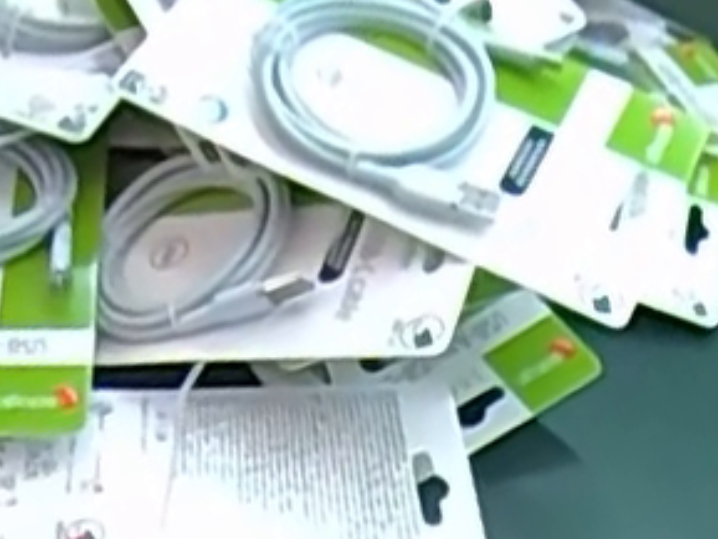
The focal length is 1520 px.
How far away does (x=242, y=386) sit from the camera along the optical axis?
0.505m

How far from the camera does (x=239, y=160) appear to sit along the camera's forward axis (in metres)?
0.491

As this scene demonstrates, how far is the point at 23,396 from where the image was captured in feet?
1.578

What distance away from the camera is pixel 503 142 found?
1.589 ft

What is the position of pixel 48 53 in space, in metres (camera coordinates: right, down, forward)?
(-0.115, -0.080, 0.553)

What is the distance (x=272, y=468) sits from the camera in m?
0.479

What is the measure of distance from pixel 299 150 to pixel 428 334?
72mm

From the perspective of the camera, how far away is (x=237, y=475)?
478 mm

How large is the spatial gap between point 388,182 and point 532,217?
47 millimetres

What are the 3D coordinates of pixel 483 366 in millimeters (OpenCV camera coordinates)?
(42, 33, 528)

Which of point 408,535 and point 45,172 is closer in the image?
point 408,535

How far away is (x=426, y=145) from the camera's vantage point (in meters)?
0.474

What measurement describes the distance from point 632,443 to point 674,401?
2.7 cm

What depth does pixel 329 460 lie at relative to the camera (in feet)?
1.584

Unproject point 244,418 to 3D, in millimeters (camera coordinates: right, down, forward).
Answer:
(-37, 49, 499)

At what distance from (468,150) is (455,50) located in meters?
0.036

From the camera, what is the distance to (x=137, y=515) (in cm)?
46.2

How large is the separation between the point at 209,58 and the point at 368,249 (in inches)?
3.27
